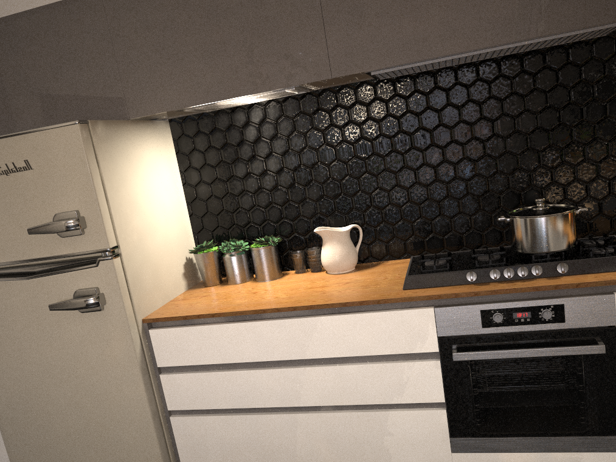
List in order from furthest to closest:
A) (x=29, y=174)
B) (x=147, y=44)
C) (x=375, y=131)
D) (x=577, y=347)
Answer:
1. (x=375, y=131)
2. (x=147, y=44)
3. (x=29, y=174)
4. (x=577, y=347)

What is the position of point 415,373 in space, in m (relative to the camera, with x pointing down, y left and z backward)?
(0.54, -0.40, -2.00)

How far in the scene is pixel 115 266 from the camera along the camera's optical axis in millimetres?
2129

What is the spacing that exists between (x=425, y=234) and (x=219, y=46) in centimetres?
121

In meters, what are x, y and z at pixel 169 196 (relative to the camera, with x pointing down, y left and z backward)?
(-0.16, 0.66, -2.60)

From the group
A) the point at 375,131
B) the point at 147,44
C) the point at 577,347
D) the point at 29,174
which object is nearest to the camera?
the point at 577,347

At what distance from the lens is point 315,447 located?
2163 millimetres

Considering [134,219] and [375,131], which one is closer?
[134,219]

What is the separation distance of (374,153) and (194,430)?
146 cm

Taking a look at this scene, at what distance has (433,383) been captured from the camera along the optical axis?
199 cm

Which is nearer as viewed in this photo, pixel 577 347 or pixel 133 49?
pixel 577 347

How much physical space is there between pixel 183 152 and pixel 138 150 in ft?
1.10

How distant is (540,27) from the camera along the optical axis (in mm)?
1908

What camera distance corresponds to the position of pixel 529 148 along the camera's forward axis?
7.56ft

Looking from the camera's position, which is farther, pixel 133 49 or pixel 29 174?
pixel 133 49

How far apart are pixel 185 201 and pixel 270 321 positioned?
3.10ft

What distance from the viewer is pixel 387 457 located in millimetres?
2092

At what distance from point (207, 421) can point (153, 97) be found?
55.1 inches

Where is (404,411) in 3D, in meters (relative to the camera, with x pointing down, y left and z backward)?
(0.69, -0.37, -2.04)

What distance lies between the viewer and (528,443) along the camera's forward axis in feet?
6.37

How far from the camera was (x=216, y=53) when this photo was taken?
2.21 m

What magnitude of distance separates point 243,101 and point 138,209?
651 mm

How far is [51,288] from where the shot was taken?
220cm
